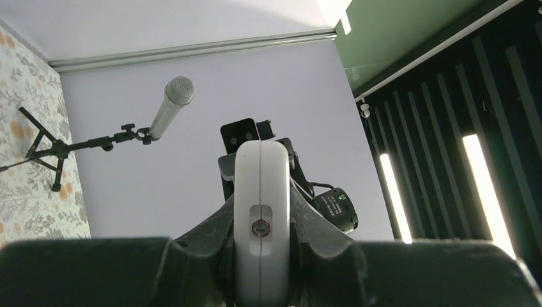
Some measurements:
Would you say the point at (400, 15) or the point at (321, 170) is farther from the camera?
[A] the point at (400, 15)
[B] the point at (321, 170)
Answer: A
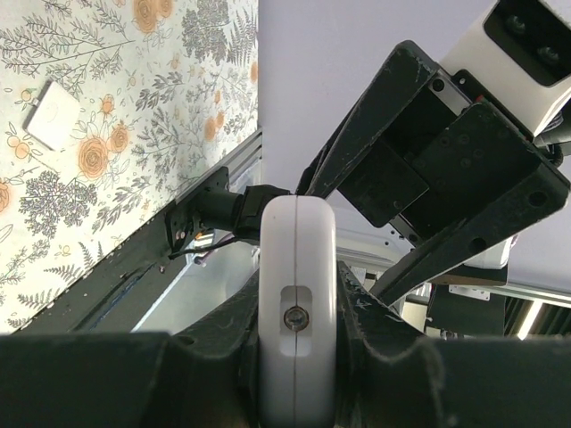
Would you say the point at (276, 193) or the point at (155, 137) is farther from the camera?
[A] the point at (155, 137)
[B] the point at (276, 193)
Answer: B
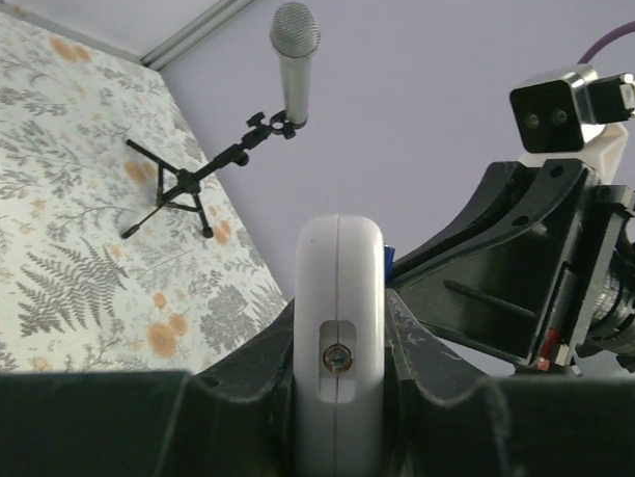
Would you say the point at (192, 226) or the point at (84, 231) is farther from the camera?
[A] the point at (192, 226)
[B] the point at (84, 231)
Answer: A
